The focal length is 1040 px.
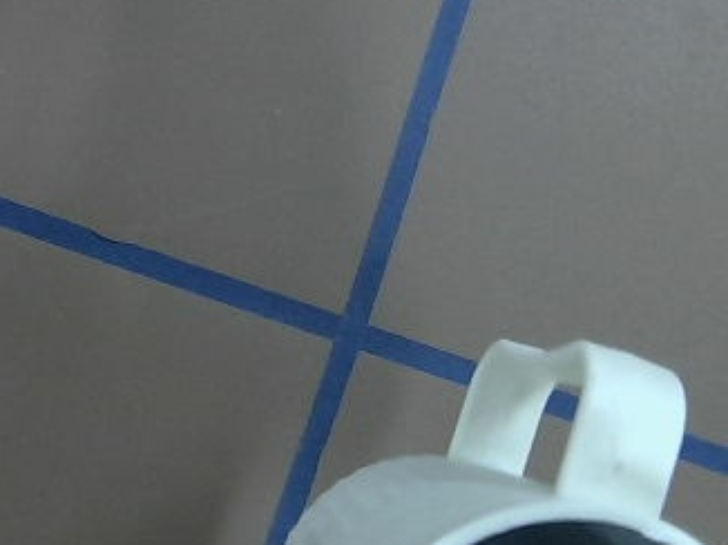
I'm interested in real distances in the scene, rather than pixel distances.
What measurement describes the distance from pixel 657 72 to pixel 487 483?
240 mm

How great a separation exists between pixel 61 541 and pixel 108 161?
0.140 metres

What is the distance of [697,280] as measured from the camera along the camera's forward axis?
0.401m

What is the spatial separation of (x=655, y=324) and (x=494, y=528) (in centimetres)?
23.5

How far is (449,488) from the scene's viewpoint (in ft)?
0.668

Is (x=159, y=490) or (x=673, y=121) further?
(x=673, y=121)

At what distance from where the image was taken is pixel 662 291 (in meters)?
0.399

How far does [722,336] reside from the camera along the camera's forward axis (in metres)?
0.402

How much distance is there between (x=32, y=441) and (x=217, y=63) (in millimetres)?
154

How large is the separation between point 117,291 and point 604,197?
7.21 inches

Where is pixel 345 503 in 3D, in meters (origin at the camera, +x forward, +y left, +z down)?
(0.222, 0.004, 0.050)

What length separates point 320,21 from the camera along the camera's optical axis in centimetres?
38.4

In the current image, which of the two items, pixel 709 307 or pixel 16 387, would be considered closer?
pixel 16 387

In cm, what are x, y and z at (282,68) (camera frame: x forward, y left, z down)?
(38.2, 3.0, -7.5)

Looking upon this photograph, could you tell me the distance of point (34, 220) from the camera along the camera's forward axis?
36.9 centimetres

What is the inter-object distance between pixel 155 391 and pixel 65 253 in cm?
6.0

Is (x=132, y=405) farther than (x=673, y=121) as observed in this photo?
No

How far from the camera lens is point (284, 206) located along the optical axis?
1.250 ft

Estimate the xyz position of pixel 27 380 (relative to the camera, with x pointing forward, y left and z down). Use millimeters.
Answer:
(368, 122, 39)

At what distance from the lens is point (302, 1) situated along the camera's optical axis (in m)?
0.383

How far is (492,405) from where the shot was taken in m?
0.247
